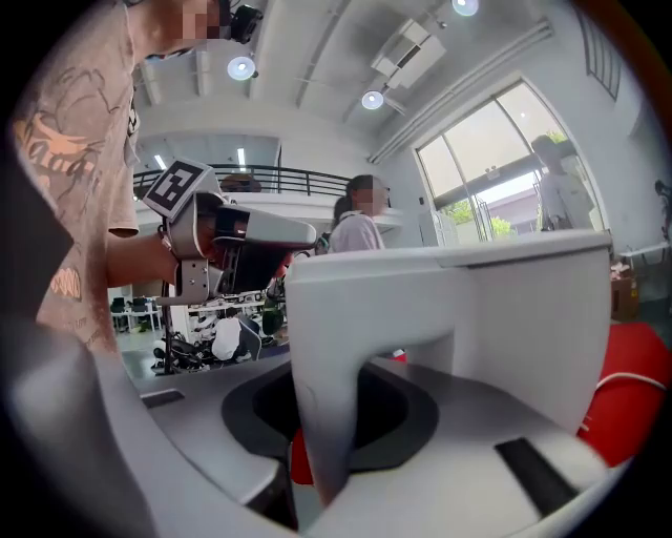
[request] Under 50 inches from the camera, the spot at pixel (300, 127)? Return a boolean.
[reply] false
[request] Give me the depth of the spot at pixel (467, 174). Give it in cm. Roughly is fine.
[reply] approximately 265 centimetres
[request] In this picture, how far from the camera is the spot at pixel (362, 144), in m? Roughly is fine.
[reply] approximately 4.10 metres
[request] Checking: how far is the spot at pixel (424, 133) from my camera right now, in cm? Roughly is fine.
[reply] approximately 302 centimetres
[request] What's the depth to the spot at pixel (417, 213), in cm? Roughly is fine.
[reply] approximately 374 centimetres
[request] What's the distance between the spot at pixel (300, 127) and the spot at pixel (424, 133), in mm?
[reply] approximately 3244 millimetres
